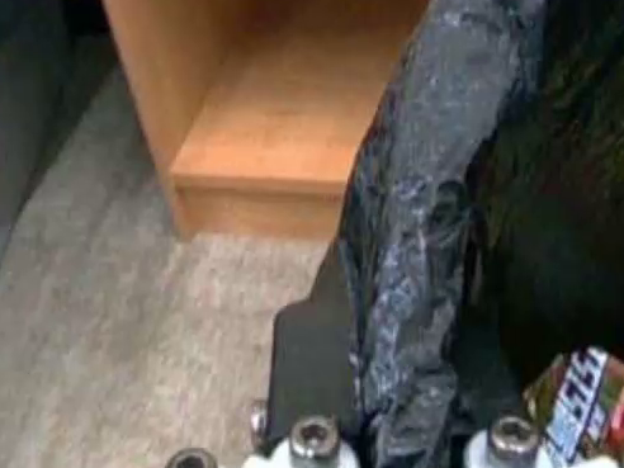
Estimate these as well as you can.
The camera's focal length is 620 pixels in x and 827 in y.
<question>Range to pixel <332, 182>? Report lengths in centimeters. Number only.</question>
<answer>55.3</answer>
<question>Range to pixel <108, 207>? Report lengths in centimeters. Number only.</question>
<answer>69.0</answer>
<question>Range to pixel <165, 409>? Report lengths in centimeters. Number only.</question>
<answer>51.5</answer>
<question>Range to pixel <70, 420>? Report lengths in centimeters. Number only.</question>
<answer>52.4</answer>
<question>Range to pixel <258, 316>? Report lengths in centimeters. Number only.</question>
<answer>56.0</answer>
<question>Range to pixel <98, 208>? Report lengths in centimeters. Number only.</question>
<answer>69.0</answer>
